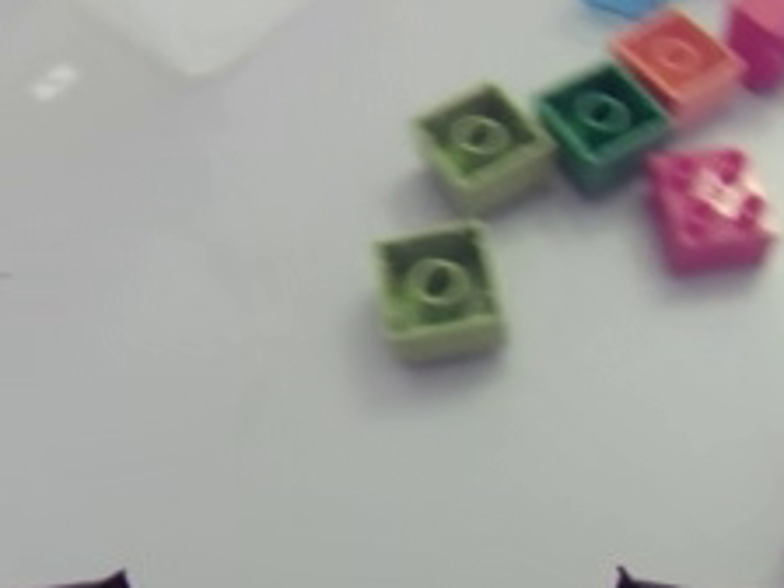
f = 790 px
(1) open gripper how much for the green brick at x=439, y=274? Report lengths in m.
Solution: 0.032 meters
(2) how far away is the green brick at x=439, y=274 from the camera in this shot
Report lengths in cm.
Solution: 21.8 centimeters
